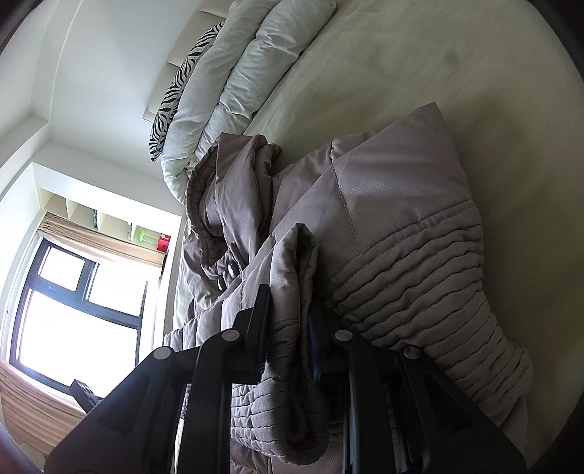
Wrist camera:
* **dist point (384,185) to the sleeve cuff seen at (292,365) (meters):** 0.094
* **farther of point (254,69) and point (230,337):** point (254,69)
* **the sleeve cuff seen at (292,365) depth (from camera) (meters):** 0.085
* **point (434,76) range from camera (meters):** 0.125
* **true distance point (148,390) to point (391,300) (meters):** 0.097
